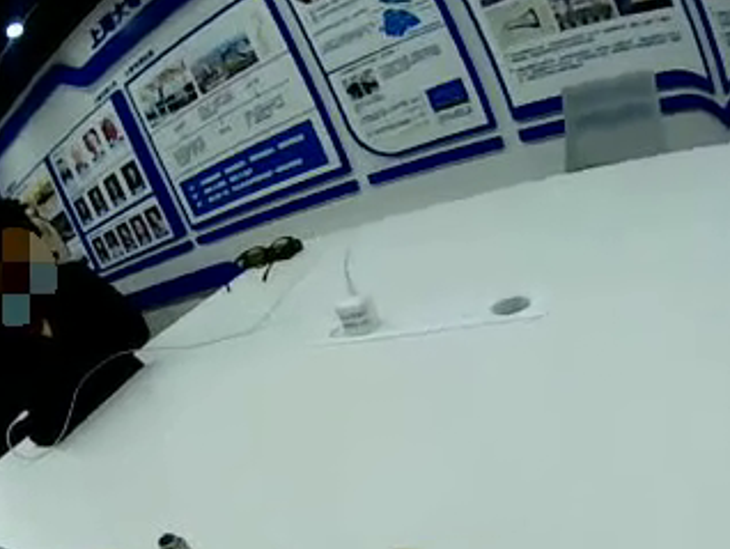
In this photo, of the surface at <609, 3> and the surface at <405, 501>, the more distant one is the surface at <609, 3>.
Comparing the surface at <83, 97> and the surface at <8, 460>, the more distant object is the surface at <83, 97>.
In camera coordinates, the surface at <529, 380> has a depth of 0.35 meters.
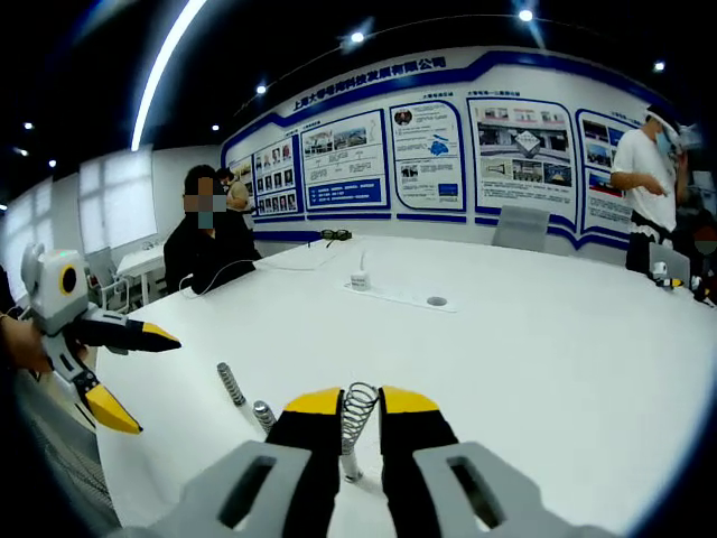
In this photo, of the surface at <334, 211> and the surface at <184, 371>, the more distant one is the surface at <334, 211>.
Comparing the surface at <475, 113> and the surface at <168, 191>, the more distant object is the surface at <168, 191>.
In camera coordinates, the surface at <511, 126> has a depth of 1.37 meters.
